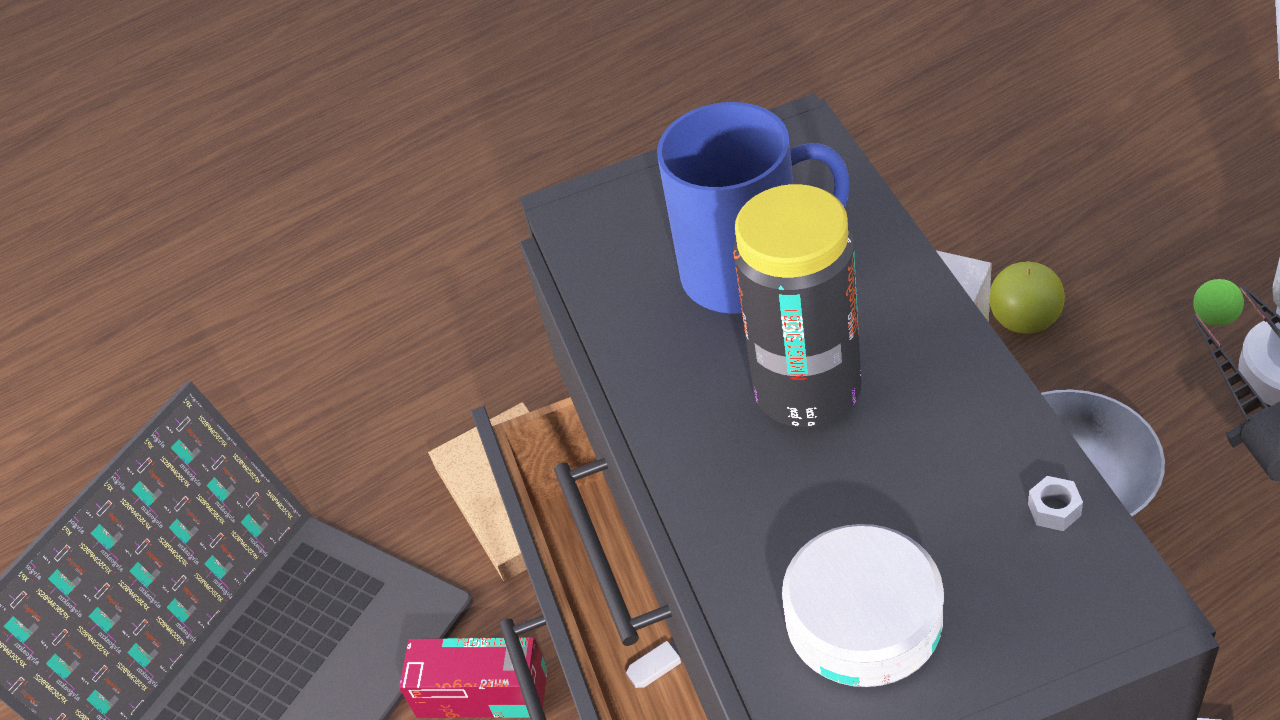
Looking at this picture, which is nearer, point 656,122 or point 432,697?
point 432,697

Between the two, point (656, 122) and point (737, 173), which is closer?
point (737, 173)

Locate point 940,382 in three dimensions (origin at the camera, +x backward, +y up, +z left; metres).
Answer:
(-0.882, -0.014, -0.186)

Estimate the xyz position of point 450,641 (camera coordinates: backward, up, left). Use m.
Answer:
(-1.311, -0.259, 0.174)

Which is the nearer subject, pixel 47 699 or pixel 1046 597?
pixel 1046 597

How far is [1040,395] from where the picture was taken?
0.864 meters

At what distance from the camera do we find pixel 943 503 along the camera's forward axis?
82.4cm

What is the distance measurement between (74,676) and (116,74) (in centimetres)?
109.0

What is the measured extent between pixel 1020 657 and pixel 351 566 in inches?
33.46

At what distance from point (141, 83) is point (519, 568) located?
108.6 cm

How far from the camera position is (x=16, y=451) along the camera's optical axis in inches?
64.40

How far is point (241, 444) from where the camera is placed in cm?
143.5

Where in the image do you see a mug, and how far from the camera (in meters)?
[722, 161], 0.949 meters

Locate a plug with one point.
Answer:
(653, 664)

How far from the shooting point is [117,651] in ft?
4.419

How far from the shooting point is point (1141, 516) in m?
1.357

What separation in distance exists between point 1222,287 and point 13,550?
1258mm

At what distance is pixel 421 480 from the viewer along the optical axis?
151.8 centimetres

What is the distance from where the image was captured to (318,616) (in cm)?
141.1
